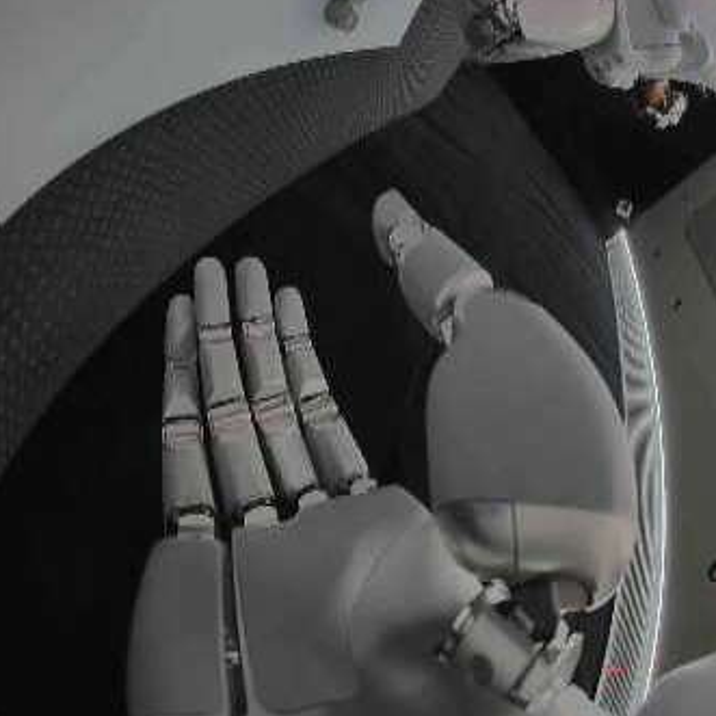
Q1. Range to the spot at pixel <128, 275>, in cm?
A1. Roughly 18.5 centimetres.

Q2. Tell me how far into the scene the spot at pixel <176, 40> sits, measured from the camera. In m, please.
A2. Roughly 0.091 metres.

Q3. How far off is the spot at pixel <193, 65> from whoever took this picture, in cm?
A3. Roughly 11.1 centimetres.

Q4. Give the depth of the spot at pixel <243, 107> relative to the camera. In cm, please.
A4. Roughly 17.2 centimetres.

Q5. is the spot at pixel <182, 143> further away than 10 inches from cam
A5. No.

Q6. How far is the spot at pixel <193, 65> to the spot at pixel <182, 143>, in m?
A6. Roughly 0.049 metres.

